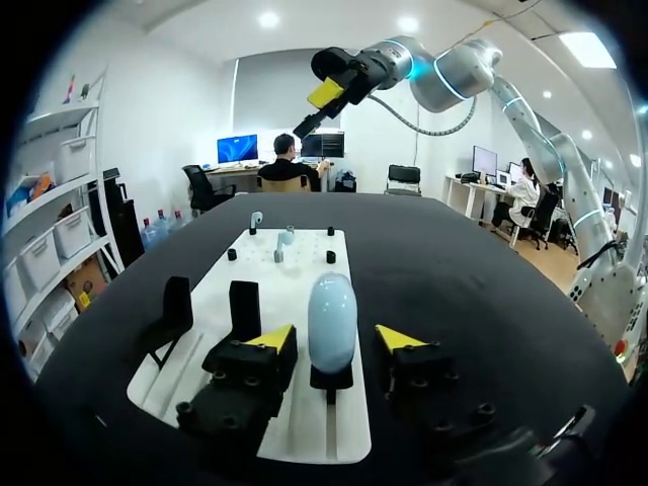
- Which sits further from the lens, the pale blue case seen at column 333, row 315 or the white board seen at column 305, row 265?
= white board
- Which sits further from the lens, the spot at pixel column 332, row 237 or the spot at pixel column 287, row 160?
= spot at pixel column 287, row 160
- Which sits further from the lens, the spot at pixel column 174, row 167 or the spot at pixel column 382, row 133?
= spot at pixel column 382, row 133
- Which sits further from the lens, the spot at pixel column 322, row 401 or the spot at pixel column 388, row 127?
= spot at pixel column 388, row 127
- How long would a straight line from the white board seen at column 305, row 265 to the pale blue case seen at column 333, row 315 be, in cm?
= 15
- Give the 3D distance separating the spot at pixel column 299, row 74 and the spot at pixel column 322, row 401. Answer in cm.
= 317
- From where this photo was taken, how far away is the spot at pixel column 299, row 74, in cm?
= 213
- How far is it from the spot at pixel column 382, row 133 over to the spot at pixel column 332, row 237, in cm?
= 261
